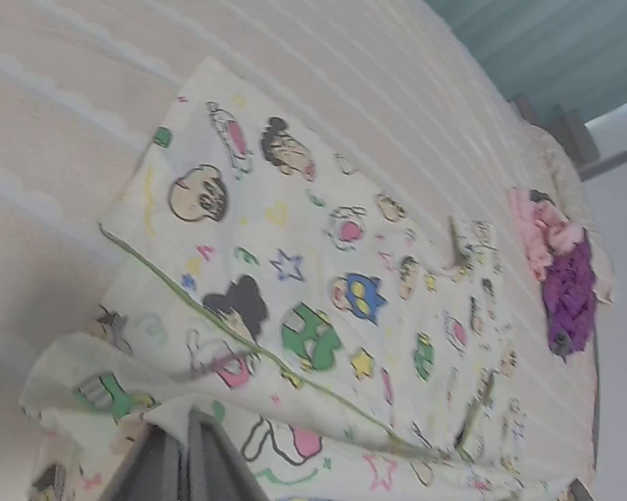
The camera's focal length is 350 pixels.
At what distance from the camera does the spot at column 383, row 416 appear, in cm? Format: JSON
Answer: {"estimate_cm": 28.0}
Between the spot at column 215, row 3 and the spot at column 444, row 185, which is further from where the shot was taken? Format: JSON
Answer: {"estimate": "spot at column 444, row 185"}
Camera distance of the spot at column 35, row 455, in cm? Format: JSON
Answer: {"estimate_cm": 11.3}
